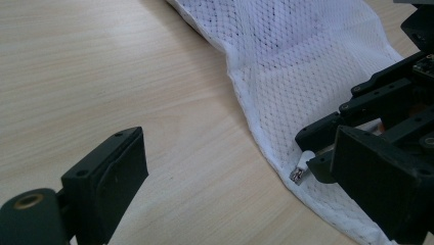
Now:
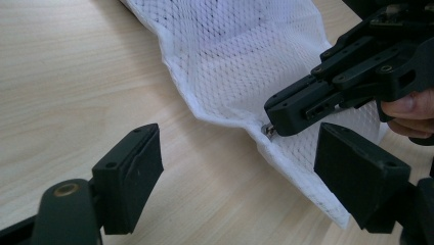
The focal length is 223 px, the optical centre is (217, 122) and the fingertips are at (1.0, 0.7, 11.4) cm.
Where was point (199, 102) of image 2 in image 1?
[256, 113]
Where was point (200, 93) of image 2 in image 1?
[257, 104]
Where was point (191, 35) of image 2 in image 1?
[251, 49]
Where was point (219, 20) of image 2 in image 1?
[277, 33]
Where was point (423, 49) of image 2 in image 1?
out of view
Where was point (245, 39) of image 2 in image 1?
[302, 49]
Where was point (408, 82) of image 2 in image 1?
out of view
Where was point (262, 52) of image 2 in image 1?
[319, 61]
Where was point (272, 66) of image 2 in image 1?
[330, 76]
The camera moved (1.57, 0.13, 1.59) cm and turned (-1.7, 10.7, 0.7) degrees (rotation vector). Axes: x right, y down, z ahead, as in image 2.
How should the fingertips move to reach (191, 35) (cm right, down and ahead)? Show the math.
Match in image 1: (251, 49)
Lens distortion: small
With the camera's turn undone = (251, 49) rotated by (1.7, -10.7, -0.7) degrees = (208, 42)
Shift in x = 208 - 191 = 17 px
Pixels from centre = 208 - 217 = -9 px
Depth = (focal length * move right - pixels from centre * move ahead) / shift = (223 * 1.57 - (-9) * 1.59) / 17 = (350.11 - (-14.31)) / 17 = 364.42 / 17 = 21.4 cm
Right of the camera ≈ -2.4 cm
Down from the camera ≈ -8.5 cm
From the fingertips = (right, down, depth) - fingertips = (-2.4, -8.5, 21.4) - (1.0, 0.7, 11.4) = (-3.4, -9.2, 10.0) cm
Between the fingers? no
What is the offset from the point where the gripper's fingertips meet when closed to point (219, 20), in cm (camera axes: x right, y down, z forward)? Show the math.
Match in image 1: (277, 33)
Lens distortion: small
With the camera's turn undone = (277, 33) rotated by (1.7, -10.7, -0.7) degrees = (233, 28)
Shift in x = 233 - 219 = 14 px
Pixels from centre = 233 - 217 = 16 px
Depth = (focal length * move right - pixels from centre * move ahead) / shift = (223 * 1.57 - 16 * 1.59) / 14 = (350.11 - 25.44) / 14 = 324.67 / 14 = 23.2 cm
Right of the camera = (x - centre x) * depth / focal length = (219 - 217) * 23.2 / 223 = 0.2 cm
Down from the camera = (y - centre y) * depth / focal length = (20 - 122) * 23.2 / 223 = -10.6 cm
From the fingertips = (right, down, depth) - fingertips = (0.2, -10.6, 23.2) - (1.0, 0.7, 11.4) = (-0.8, -11.3, 11.8) cm
Between the fingers? no
